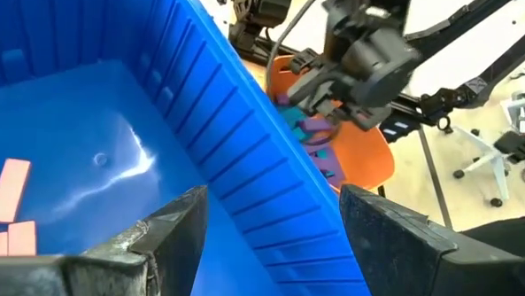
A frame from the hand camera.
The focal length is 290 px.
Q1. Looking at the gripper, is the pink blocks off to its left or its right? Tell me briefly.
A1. Left!

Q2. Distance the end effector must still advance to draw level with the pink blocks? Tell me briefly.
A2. Something like 18.4 centimeters.

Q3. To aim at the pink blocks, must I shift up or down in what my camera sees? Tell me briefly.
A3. Move down in the image.

